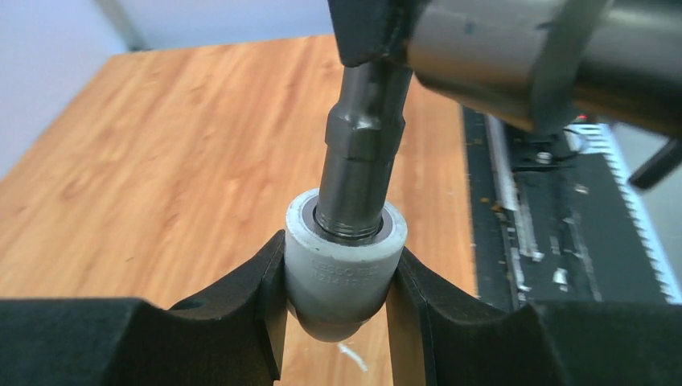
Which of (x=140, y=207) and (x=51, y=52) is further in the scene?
(x=51, y=52)

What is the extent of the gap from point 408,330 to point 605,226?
33.4cm

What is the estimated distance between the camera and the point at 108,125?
0.585 meters

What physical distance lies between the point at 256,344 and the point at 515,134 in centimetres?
42.6

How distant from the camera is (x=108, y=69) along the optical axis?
70.3 cm

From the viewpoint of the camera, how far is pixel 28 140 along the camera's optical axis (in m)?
0.584

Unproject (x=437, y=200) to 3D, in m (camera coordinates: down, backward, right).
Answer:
(0.005, -0.391, 0.102)

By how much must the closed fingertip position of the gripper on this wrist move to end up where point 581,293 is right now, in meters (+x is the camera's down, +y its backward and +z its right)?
(0.068, -0.158, 0.211)

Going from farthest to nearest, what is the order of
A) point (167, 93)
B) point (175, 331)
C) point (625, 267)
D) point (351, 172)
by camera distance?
point (167, 93) > point (625, 267) > point (351, 172) > point (175, 331)

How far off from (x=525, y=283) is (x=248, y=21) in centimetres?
70.8

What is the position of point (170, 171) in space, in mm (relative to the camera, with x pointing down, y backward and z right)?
(-35, -491, -250)

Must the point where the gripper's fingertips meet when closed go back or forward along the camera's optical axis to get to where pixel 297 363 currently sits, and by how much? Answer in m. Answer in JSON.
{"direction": "forward", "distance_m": 0.164}

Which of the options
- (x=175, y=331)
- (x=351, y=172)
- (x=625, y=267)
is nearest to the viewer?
(x=175, y=331)

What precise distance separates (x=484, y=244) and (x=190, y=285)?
12.60 inches

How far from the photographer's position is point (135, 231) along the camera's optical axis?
0.437 meters

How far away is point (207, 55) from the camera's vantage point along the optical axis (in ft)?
2.199

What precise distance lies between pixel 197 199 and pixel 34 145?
14.74 inches

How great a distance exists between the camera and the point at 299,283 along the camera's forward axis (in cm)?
10.3

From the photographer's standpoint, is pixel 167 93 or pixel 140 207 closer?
pixel 140 207

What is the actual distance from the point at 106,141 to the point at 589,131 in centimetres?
69.8

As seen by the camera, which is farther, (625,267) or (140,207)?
(140,207)

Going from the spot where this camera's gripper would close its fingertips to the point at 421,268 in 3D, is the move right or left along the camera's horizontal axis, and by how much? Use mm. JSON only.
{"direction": "right", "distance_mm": 24}

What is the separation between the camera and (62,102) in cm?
64.0

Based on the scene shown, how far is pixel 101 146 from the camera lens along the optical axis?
55.4 cm

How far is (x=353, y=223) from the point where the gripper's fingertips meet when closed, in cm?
5.4

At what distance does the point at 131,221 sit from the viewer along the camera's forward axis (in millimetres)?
447

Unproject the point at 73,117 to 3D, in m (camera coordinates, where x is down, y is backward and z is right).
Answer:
(-0.142, -0.616, -0.492)
